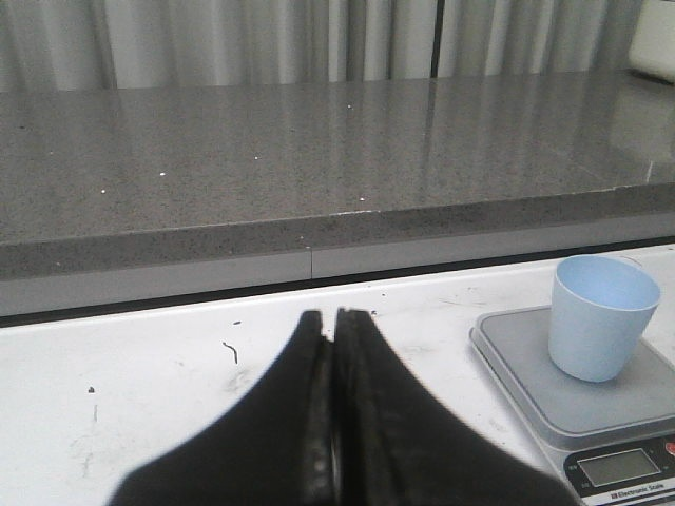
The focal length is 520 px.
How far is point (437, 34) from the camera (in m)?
1.16
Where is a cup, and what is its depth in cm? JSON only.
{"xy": [594, 347], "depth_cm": 39.8}
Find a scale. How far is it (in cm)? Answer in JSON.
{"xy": [605, 434], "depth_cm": 38.3}
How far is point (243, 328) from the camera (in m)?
0.54
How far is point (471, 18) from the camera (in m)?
1.16
